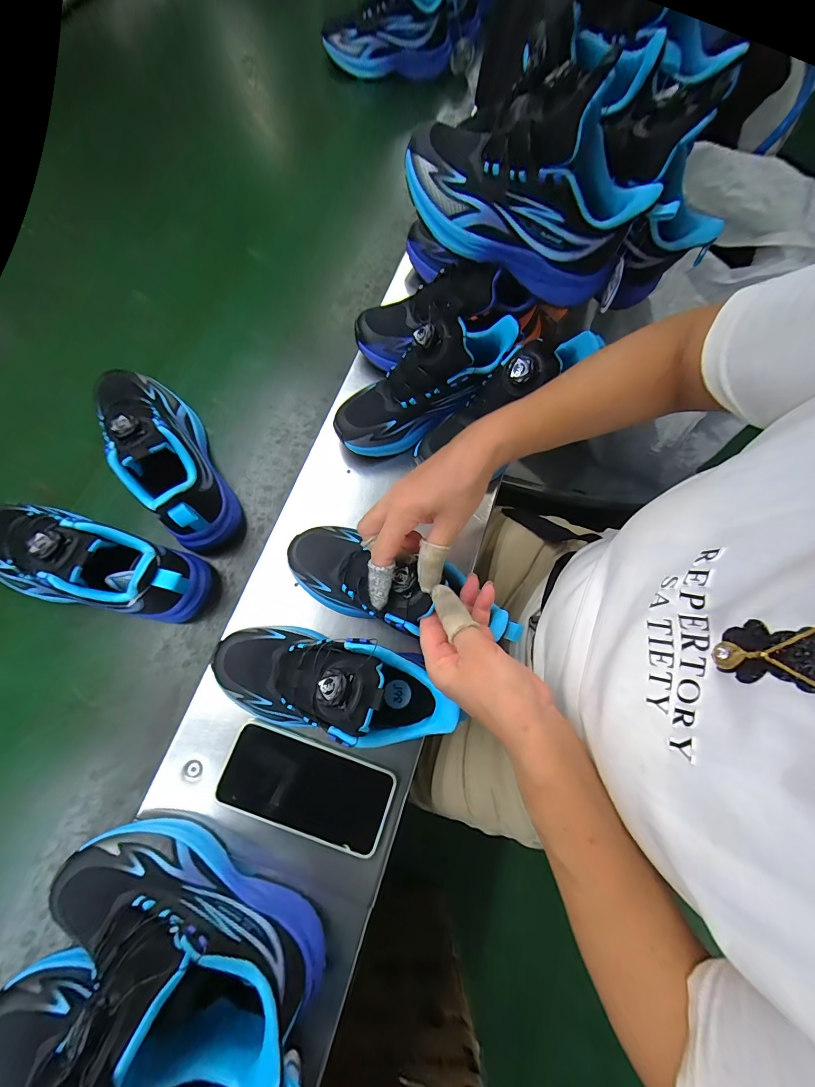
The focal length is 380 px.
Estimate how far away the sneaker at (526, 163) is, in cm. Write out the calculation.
Edges: (564, 65), (564, 307)
True span across the view ≈ 22.3 cm
Apparent span = 307 − 65 = 242 px
Distance = focal length × true span / apparent span = 380 × 22.3 / 242 = 35.0 cm
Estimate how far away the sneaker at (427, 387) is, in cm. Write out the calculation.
Edges: (361, 456), (508, 314)
True span across the view ≈ 22.8 cm
Apparent span = √((508 − 361)² + (456 − 314)²) = 204 px
Distance = focal length × true span / apparent span = 380 × 22.8 / 204 = 42.5 cm
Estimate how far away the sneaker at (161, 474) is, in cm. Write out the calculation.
Edges: (118, 370), (211, 554)
True span across the view ≈ 23.2 cm
Apparent span = √((211 − 118)² + (554 − 370)²) = 206 px
Distance = focal length × true span / apparent span = 380 × 23.2 / 206 = 42.8 cm
